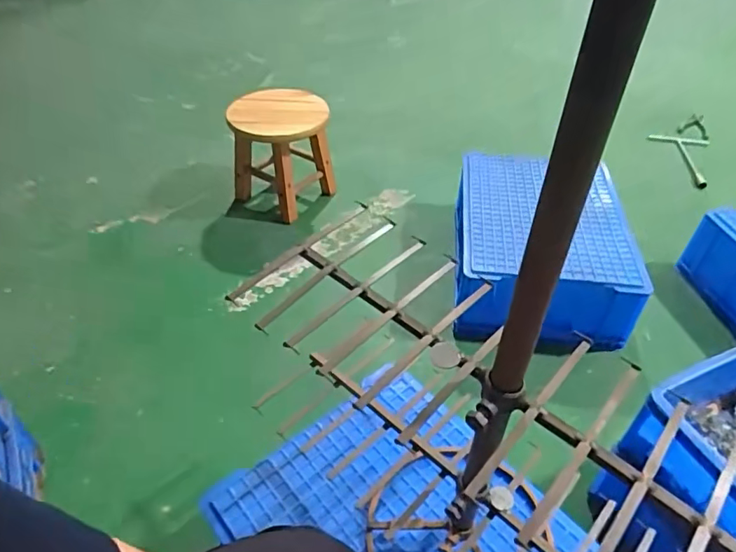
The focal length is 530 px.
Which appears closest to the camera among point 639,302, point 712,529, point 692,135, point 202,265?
point 712,529

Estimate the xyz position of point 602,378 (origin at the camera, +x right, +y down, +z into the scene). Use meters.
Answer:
(0.463, 0.203, 1.038)

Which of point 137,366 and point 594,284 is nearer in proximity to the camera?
point 594,284

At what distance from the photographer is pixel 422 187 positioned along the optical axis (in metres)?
1.889

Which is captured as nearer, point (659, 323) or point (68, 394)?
point (68, 394)

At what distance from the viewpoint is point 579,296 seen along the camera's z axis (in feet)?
3.190

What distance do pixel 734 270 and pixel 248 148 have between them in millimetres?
1141

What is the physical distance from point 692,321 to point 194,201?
120.3 centimetres

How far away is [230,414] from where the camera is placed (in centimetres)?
97.3

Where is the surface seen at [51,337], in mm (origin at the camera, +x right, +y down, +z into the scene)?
(-642, 126, 1065)

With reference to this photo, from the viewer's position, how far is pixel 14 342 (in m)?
1.036

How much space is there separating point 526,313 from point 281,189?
43.00 inches

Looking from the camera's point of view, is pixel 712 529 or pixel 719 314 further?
pixel 719 314

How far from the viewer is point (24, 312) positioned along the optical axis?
1088mm

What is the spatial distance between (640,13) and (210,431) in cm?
91.7

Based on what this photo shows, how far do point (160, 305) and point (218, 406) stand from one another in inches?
12.18

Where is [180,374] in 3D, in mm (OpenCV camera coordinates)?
(-366, 192, 1025)

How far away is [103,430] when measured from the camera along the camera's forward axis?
36.11 inches

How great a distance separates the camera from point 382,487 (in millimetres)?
671

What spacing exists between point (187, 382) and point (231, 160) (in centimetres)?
78.2

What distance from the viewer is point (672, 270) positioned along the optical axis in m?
1.147

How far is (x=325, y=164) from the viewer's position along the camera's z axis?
1414 mm

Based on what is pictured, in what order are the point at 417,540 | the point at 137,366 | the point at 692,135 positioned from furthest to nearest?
the point at 692,135, the point at 137,366, the point at 417,540
